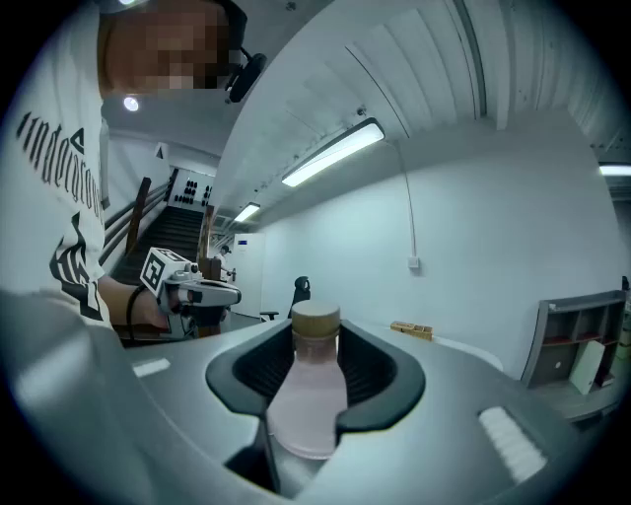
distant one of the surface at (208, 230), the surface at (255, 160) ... surface at (208, 230)
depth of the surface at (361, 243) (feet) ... 5.2
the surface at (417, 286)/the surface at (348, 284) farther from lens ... surface at (348, 284)
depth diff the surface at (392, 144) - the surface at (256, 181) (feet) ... -3.4
